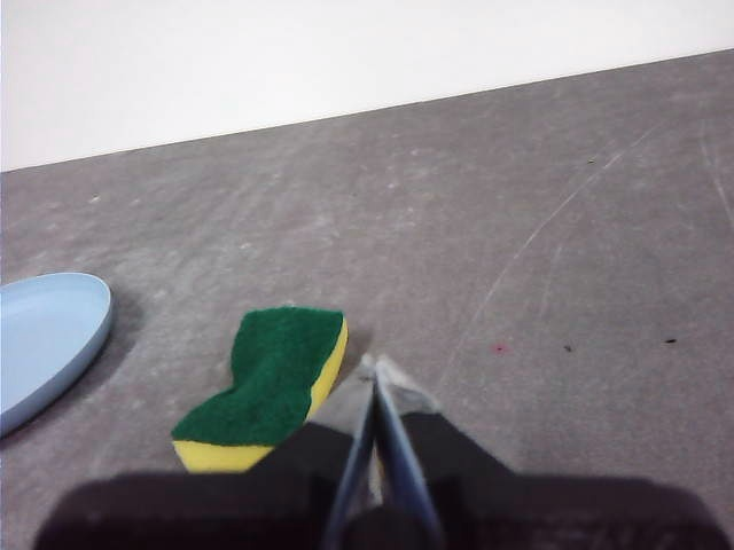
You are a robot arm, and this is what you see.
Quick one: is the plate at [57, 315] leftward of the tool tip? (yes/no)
Yes
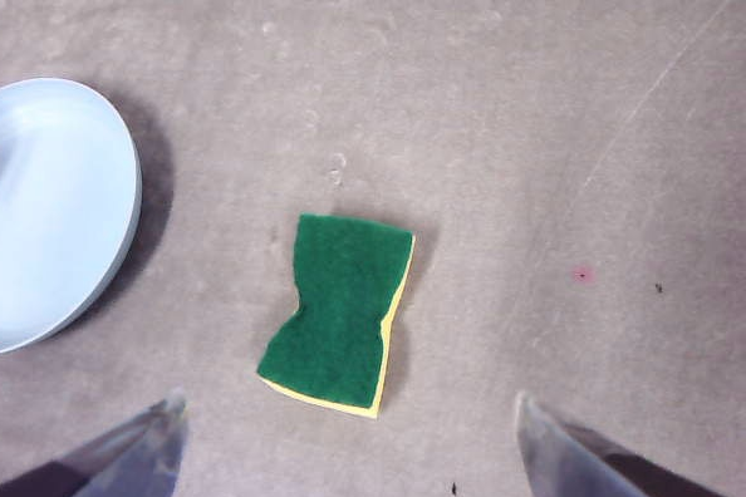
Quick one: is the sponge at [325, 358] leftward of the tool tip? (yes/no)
Yes
